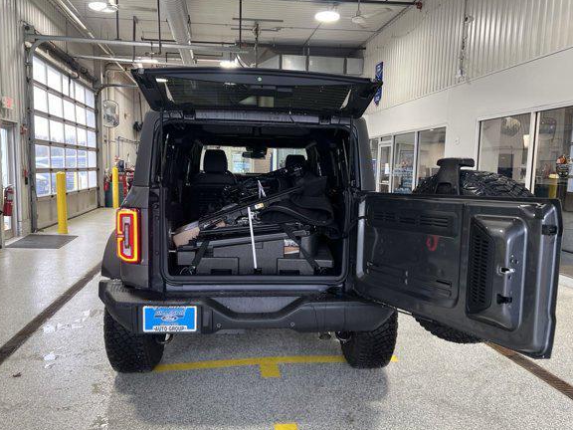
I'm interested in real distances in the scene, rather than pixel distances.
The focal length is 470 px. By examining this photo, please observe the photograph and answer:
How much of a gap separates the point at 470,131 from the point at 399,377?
6131 mm

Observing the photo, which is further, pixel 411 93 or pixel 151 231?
pixel 411 93

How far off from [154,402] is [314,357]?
121cm

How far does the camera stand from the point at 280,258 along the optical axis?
3.13 meters

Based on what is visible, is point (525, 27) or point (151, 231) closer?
point (151, 231)

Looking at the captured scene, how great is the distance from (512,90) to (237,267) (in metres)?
5.73

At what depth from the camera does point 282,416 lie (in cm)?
264

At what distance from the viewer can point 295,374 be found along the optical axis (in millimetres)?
3184

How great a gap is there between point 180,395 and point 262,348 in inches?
35.3

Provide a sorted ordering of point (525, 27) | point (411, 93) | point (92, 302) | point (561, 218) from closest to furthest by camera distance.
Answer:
point (561, 218)
point (92, 302)
point (525, 27)
point (411, 93)

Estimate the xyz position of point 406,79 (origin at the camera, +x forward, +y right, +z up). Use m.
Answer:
(11.30, 2.89, 3.27)

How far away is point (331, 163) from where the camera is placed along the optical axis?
3650 mm

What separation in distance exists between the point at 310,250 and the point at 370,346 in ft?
2.48

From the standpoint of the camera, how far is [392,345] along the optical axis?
3.13 m

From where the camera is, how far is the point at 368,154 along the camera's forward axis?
2.97 metres

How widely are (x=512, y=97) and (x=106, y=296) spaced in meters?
6.50

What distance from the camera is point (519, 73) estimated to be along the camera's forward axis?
679cm

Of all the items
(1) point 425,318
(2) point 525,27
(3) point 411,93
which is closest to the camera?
(1) point 425,318

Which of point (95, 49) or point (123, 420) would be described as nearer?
point (123, 420)

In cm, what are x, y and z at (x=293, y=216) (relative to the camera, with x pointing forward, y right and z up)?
(308, 5, -1)

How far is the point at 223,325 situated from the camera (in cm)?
257

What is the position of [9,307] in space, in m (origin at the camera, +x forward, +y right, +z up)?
(4.56, -2.66, -0.88)

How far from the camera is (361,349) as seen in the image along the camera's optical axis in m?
3.15
